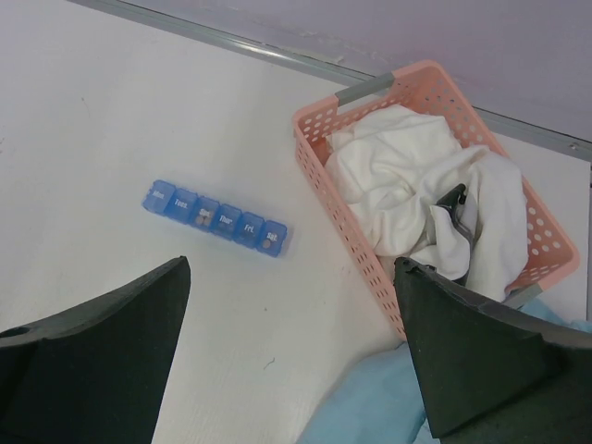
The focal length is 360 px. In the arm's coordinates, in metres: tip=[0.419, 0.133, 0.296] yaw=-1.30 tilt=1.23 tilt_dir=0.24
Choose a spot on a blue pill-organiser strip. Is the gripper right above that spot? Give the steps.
Blue pill-organiser strip: at (204, 213)
Spot straight below the gripper: (271, 320)
Offset right in the picture ≈ -0.081 m
Offset up in the picture ≈ 0.120 m
Picture right, in the arm's axes = (cos(yaw), sin(yaw)) = (cos(-1.30), sin(-1.30)) = (0.267, -0.964)
Picture up, in the arm's axes = (-sin(yaw), cos(yaw)) = (0.964, 0.267)
Move = offset right × picture right + offset up × picture up = -0.081 × (0.267, -0.964) + 0.120 × (0.964, 0.267) = (0.094, 0.110) m
Target = tip + move = (0.419, 0.133) + (0.094, 0.110) = (0.513, 0.243) m
Distance to move = √(0.094² + 0.110²) = 0.145 m
Lined up (within 0.02 m)? 0.145 ≥ 0.02, so no
